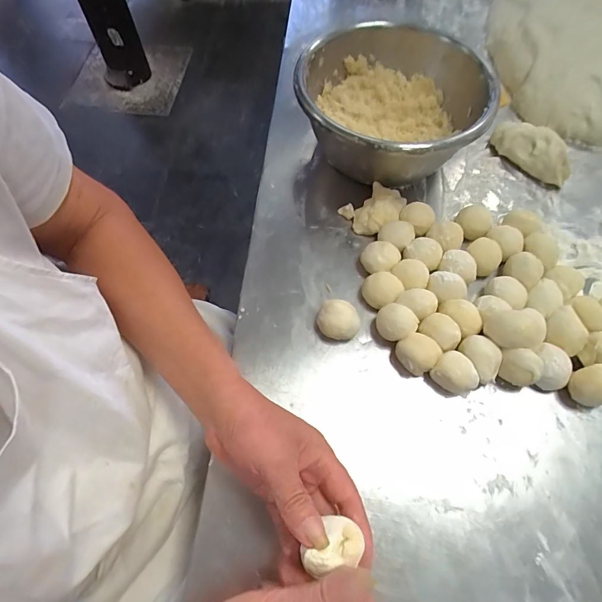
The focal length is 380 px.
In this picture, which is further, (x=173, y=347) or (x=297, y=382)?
(x=297, y=382)

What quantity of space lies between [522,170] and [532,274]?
18.9 cm

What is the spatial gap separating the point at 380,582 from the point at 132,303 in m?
0.33

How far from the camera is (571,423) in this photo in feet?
1.23

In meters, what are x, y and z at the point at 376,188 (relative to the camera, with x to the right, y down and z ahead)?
(0.099, -0.147, 0.494)

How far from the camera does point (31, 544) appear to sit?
226 millimetres

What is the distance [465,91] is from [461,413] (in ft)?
1.41

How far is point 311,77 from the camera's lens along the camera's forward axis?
0.55 m

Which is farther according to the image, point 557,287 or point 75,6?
point 75,6

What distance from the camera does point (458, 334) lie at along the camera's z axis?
1.252 feet

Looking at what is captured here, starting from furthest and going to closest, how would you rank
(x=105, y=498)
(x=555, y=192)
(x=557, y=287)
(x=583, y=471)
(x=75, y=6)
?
(x=75, y=6), (x=555, y=192), (x=557, y=287), (x=583, y=471), (x=105, y=498)

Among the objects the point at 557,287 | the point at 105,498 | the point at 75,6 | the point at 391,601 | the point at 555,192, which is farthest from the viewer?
the point at 75,6

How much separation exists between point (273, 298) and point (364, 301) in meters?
0.11

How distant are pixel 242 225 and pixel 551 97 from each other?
1.35 metres

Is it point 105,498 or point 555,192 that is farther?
point 555,192

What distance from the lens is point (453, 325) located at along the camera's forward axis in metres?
0.39

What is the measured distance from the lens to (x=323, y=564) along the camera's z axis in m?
0.25

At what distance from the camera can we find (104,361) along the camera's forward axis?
29.0cm

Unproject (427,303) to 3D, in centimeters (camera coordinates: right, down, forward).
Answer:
(13.1, 0.3, 39.4)

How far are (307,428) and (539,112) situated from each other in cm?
55.8

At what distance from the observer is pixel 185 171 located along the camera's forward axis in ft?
6.18

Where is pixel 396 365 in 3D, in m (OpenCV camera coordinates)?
(0.104, 0.070, 0.410)

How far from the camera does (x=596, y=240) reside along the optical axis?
0.46 meters
